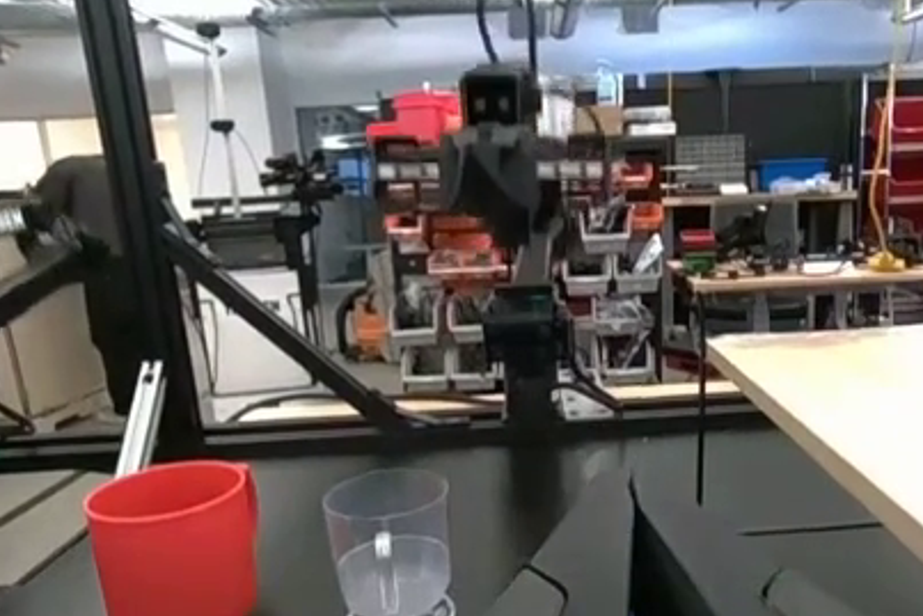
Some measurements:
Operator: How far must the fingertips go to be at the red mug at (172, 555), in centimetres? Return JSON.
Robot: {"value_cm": 37.5}
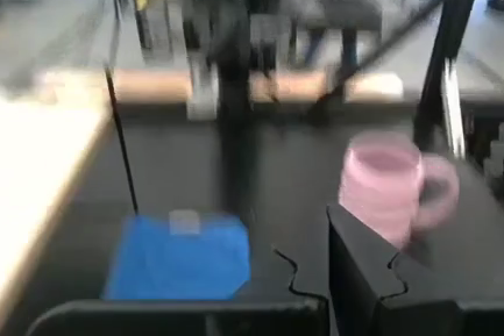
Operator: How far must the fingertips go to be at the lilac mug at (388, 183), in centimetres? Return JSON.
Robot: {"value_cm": 28.3}
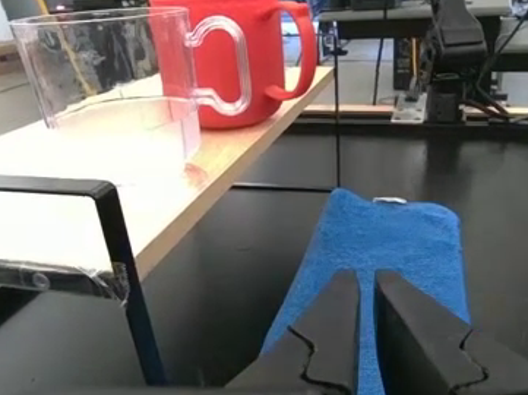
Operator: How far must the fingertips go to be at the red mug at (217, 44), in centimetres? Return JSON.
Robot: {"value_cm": 16.3}
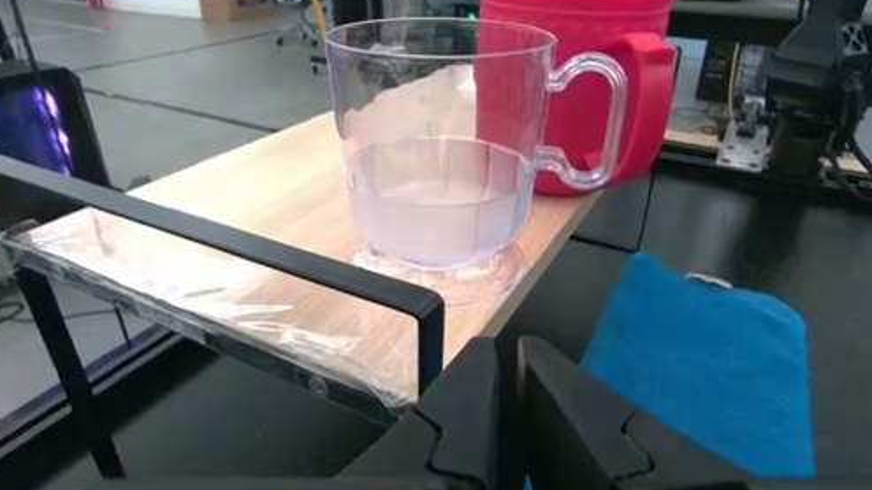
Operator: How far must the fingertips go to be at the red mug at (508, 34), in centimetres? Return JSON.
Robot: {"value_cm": 13.9}
